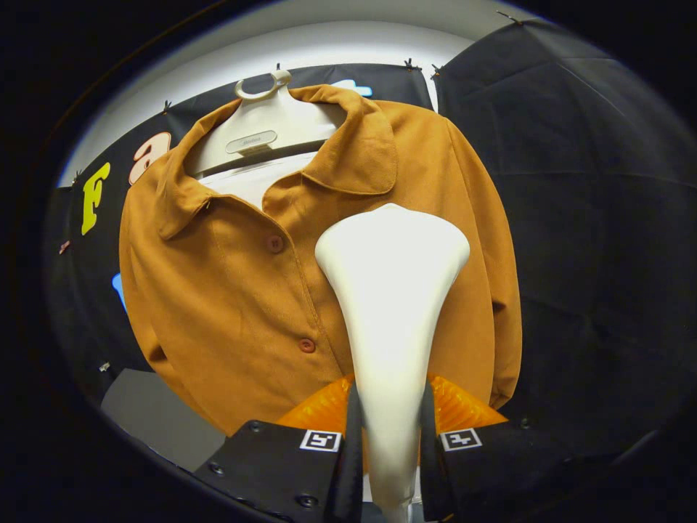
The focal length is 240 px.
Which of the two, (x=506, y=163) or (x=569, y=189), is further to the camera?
(x=506, y=163)

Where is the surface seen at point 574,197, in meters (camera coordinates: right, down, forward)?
(0.517, -0.189, 0.347)

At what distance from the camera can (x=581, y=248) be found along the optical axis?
0.347 metres

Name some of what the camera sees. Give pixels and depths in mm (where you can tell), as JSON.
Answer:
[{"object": "brown button-up shirt", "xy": [242, 291], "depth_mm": 186}, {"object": "white hanger", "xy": [263, 131]}, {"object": "white garment steamer", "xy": [392, 291]}]

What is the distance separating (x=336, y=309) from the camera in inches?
7.49

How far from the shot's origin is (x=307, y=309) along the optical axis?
0.615 feet

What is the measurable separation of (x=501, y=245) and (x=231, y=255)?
245 mm

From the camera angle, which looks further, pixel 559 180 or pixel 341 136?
pixel 559 180

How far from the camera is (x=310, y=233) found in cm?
18.4

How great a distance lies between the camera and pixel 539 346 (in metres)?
0.461

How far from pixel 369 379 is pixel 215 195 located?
189 mm

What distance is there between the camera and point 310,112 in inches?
7.46

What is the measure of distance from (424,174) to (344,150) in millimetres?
73

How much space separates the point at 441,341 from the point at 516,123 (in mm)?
738

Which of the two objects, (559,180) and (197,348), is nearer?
(197,348)

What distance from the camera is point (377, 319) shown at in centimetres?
11.7

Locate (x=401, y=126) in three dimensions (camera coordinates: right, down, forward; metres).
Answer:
(0.044, -0.150, 0.191)

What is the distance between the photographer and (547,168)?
41.0cm
